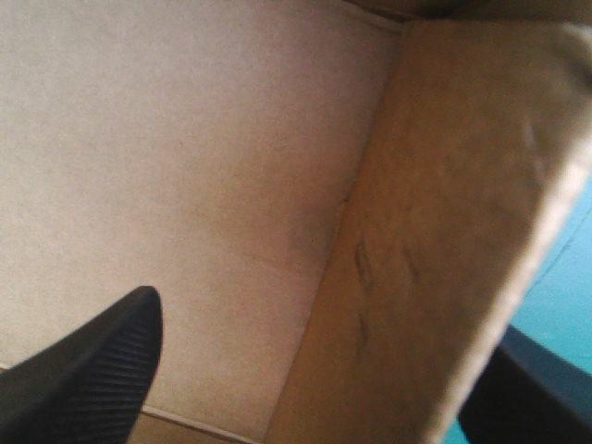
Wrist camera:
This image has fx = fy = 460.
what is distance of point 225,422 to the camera About 19.4cm.
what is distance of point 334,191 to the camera About 16.0cm.
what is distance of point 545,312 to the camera About 16.7cm.
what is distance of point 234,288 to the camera About 17.4cm.
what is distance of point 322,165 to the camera About 15.7cm.
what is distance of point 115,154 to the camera About 16.2cm.
